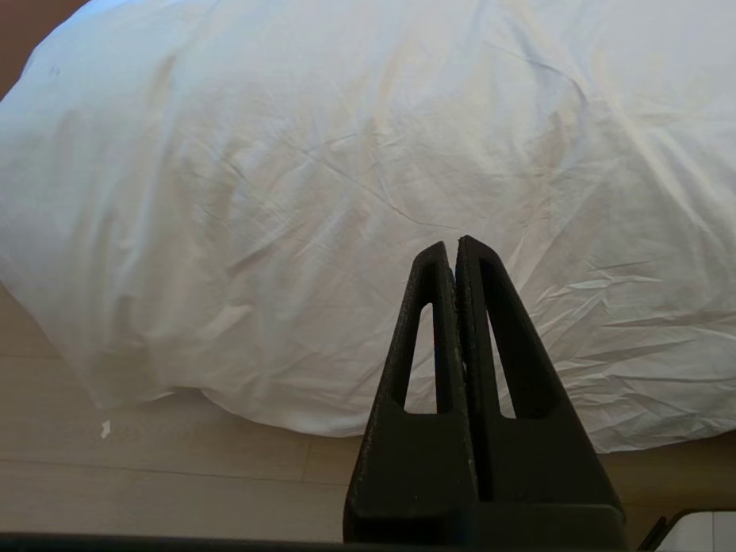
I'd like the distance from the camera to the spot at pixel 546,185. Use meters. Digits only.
0.411
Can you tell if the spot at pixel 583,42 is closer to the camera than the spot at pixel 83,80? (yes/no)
Yes.
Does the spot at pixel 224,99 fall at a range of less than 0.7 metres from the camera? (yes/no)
Yes.
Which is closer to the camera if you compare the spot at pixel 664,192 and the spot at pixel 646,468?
spot at pixel 664,192
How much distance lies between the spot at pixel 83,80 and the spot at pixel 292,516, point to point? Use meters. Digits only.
0.596
